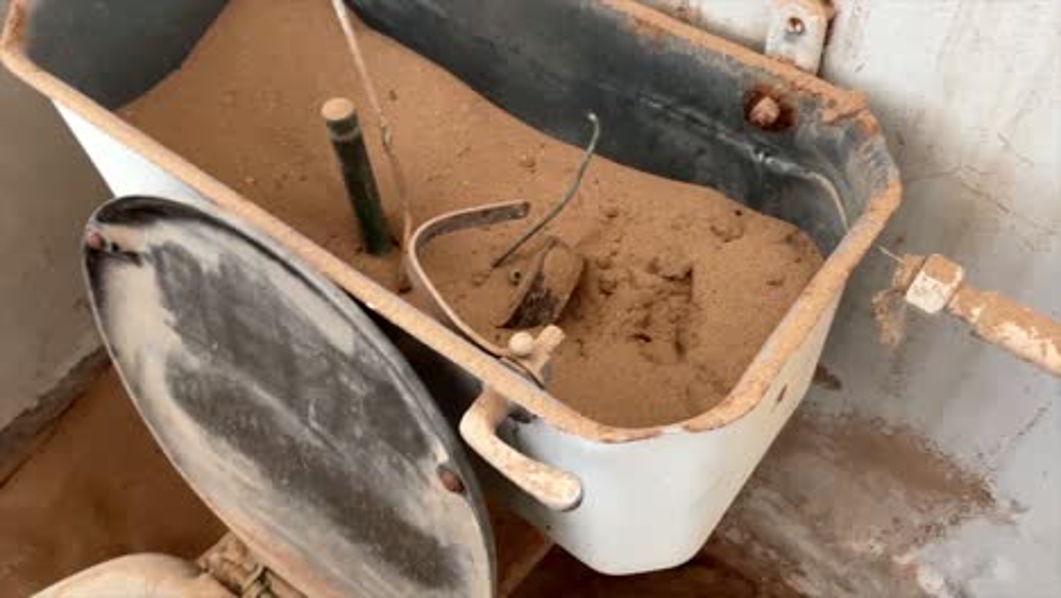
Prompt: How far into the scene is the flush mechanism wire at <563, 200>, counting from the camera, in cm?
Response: 103.5 cm.

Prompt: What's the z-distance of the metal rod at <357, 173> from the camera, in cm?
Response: 96.6 cm.

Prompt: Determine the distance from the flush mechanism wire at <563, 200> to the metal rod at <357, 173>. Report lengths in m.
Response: 0.136 m.

